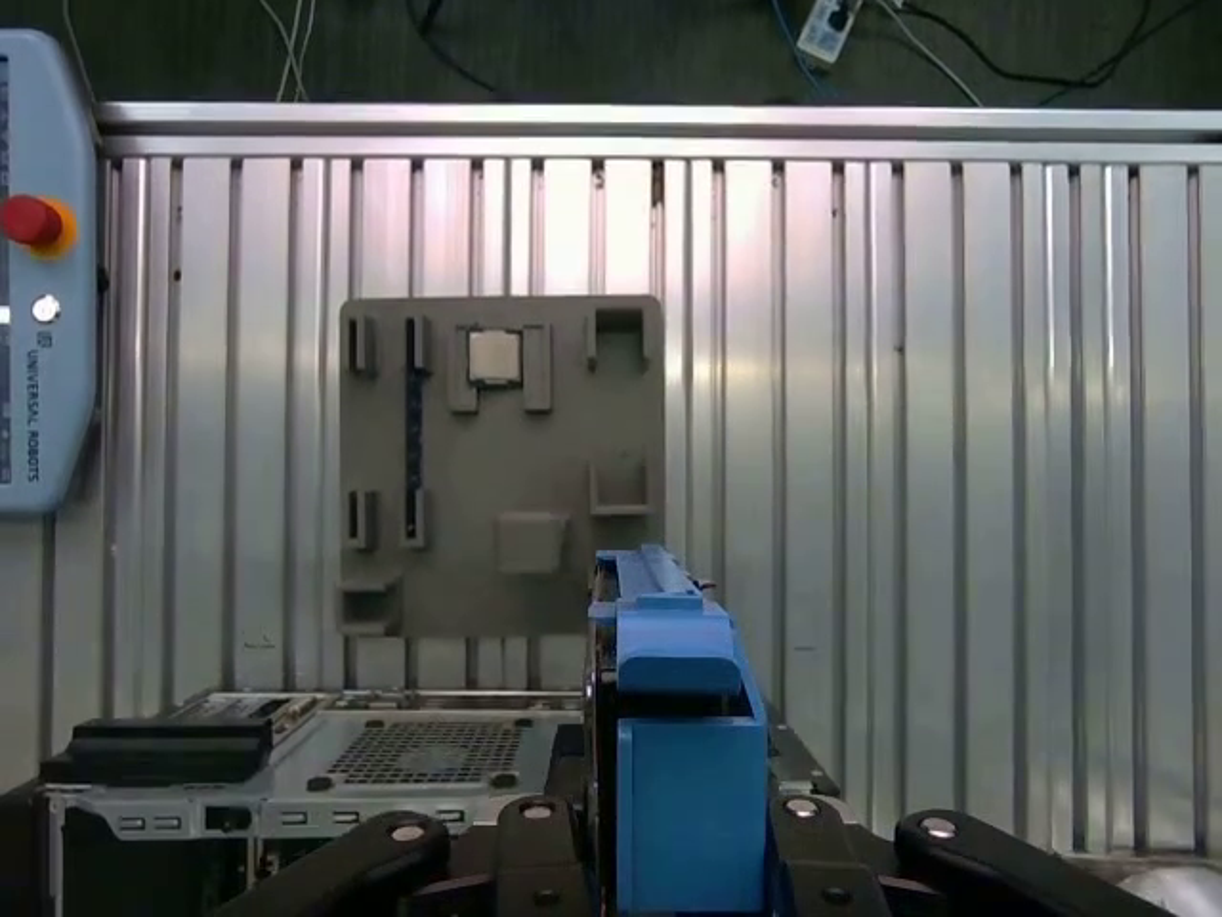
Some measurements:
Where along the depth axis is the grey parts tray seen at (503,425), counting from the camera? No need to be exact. It's 49 cm away.
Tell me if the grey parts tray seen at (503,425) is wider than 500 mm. No
